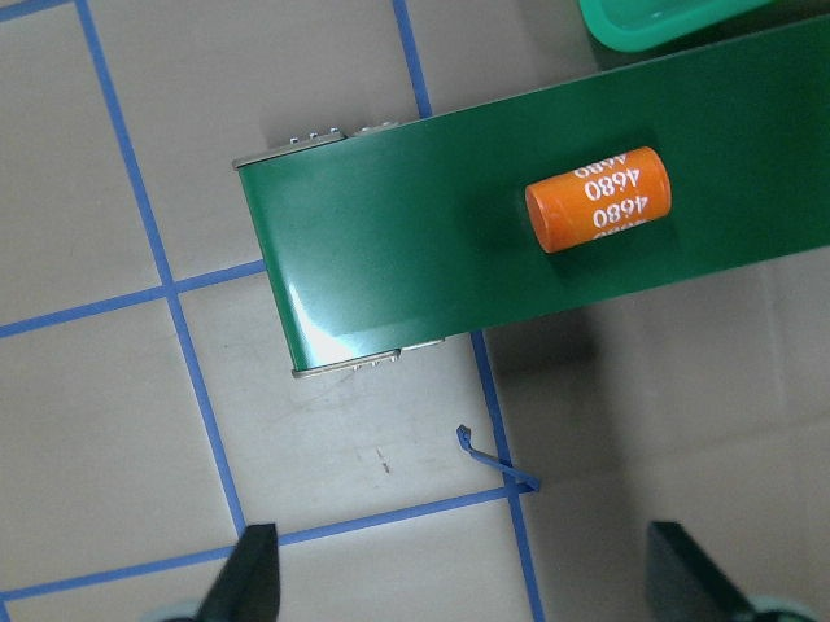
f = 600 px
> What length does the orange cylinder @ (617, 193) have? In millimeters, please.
about 86 millimeters
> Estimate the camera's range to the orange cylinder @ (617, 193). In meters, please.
about 0.369 meters
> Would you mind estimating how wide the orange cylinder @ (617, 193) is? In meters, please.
about 0.046 meters
